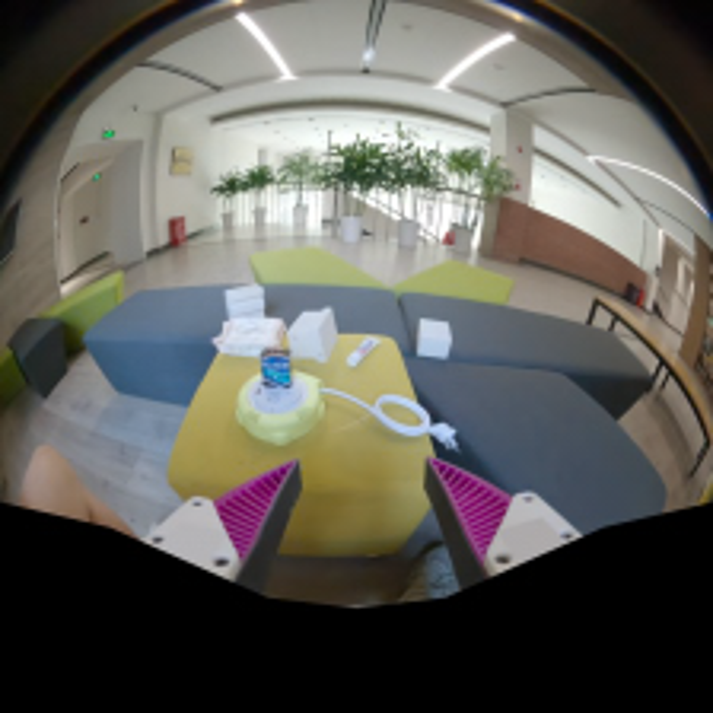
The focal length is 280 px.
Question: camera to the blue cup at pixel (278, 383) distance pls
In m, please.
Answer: ~0.42 metres

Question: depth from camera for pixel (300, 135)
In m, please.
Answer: ~4.87 metres

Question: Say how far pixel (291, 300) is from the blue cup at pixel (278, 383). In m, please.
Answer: ~0.57 metres

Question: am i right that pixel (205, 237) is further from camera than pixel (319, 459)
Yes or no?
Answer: Yes

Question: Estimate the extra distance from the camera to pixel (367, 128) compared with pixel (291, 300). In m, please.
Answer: ~3.74 metres

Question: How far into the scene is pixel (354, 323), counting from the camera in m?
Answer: ~0.82 metres

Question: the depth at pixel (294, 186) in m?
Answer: ~4.95 metres

